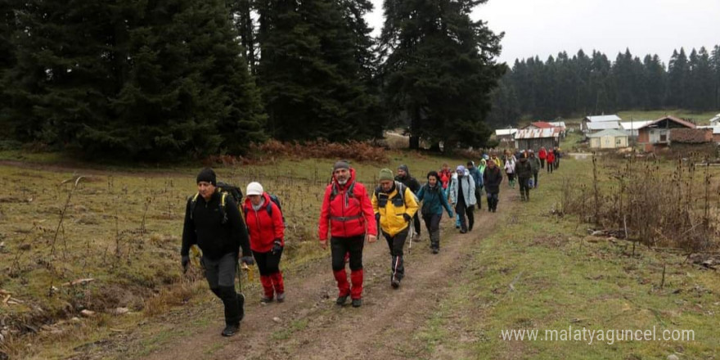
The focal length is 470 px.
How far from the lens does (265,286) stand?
25.1 feet

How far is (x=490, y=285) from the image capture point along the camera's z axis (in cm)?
793

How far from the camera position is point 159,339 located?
20.8 ft

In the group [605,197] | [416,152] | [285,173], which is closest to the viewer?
[605,197]

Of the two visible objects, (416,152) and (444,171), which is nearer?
(444,171)

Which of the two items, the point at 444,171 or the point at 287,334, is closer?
the point at 287,334

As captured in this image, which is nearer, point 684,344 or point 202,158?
point 684,344

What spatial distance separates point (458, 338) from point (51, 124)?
849 inches

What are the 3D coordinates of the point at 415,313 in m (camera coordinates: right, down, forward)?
(0.80, 1.93, 6.80)

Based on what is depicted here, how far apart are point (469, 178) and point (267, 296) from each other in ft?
25.0

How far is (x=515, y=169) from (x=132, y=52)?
17338mm

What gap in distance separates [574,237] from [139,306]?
9375 millimetres

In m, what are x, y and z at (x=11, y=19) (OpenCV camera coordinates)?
(-22.57, -10.40, 30.47)

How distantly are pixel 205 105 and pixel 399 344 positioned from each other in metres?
19.2

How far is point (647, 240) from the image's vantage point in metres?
10.1

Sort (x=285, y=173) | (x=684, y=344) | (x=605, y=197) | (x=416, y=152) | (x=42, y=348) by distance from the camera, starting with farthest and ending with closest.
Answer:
(x=416, y=152)
(x=285, y=173)
(x=605, y=197)
(x=42, y=348)
(x=684, y=344)

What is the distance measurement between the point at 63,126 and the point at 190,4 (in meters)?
8.01

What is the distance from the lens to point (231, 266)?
20.4 ft

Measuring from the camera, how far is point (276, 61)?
116 ft

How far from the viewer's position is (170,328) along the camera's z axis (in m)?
6.82

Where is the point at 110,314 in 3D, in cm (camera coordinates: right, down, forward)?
(-399, 215, 752)

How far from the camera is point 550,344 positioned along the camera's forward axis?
5336 millimetres

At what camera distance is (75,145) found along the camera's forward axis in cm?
2108
